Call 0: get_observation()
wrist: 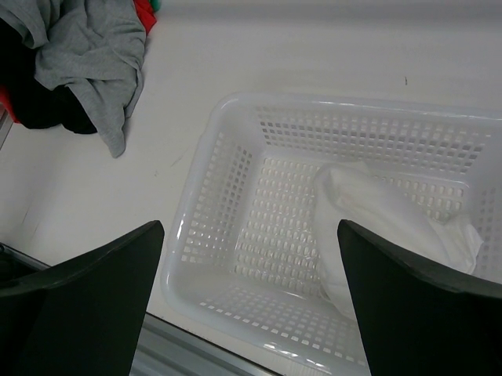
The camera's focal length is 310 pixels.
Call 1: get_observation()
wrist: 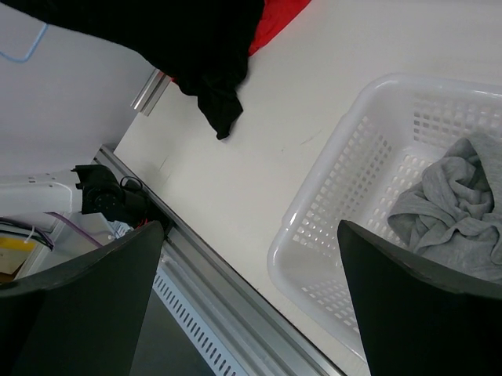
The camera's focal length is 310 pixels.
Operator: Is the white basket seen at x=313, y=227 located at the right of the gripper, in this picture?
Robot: yes
